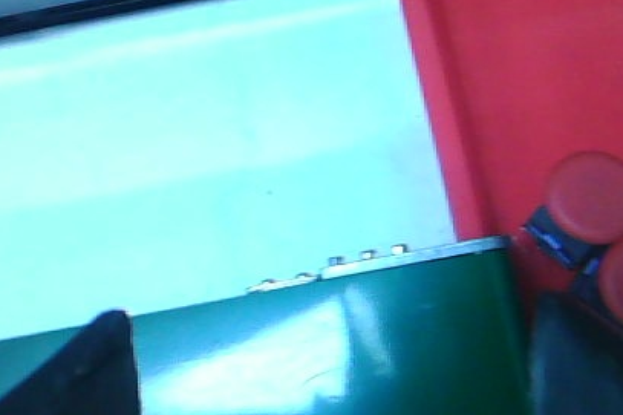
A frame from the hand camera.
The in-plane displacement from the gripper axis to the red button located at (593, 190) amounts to 102 mm to the right and 48 mm down.
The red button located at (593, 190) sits 210 mm from the gripper's fingertips.
